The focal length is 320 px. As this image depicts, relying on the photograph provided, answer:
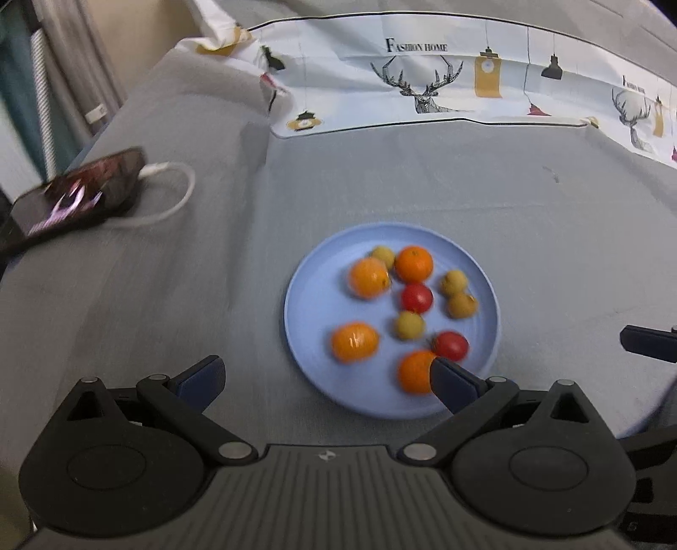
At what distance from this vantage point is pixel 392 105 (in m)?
0.522

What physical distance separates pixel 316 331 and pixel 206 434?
0.708 feet

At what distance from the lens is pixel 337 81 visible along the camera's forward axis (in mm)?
512

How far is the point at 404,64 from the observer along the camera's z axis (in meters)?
0.487

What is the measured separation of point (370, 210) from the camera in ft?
1.238

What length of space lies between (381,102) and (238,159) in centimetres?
35.7

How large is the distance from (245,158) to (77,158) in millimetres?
205

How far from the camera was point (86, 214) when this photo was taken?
0.560 ft

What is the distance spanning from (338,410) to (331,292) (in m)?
0.113

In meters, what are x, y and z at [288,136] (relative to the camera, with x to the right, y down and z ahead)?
(-0.070, -0.244, 0.483)

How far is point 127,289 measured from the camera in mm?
180

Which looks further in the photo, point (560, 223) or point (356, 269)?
point (560, 223)

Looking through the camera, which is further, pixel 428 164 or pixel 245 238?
pixel 428 164

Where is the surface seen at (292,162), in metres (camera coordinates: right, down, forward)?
(-0.056, -0.177, 0.440)

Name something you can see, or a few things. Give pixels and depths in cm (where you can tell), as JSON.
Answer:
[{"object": "phone", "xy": [76, 195], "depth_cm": 18.1}, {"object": "yellow-green fruit", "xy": [409, 324], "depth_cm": 26.9}, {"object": "white cable", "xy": [192, 185]}, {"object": "plastic-wrapped orange", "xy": [369, 277], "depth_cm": 28.4}, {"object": "light blue plate", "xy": [313, 305], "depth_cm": 29.5}]

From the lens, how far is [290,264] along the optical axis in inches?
13.02

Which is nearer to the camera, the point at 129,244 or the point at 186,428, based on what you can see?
the point at 186,428

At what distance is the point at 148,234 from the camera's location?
0.204m
